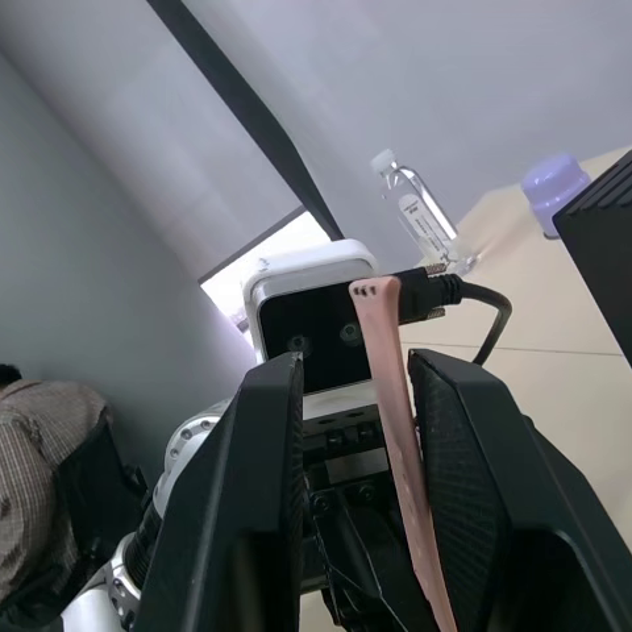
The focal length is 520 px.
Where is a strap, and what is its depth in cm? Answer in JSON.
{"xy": [389, 396], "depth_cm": 9.2}
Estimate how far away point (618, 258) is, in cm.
22.5
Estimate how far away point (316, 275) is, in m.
0.16
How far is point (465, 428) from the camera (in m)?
0.07
